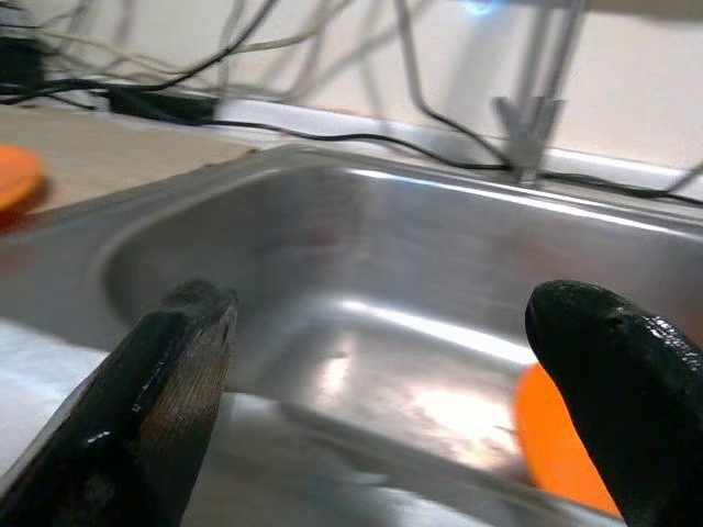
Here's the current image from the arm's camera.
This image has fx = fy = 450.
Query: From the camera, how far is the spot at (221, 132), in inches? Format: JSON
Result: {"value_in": 21.1}
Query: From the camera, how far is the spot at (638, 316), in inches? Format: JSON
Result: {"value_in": 2.9}
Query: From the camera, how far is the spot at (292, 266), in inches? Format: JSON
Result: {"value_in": 17.6}
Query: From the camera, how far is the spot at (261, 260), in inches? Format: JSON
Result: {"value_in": 16.0}
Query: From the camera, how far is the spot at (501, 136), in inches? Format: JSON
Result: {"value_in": 20.1}
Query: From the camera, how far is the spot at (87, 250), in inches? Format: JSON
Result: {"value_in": 8.1}
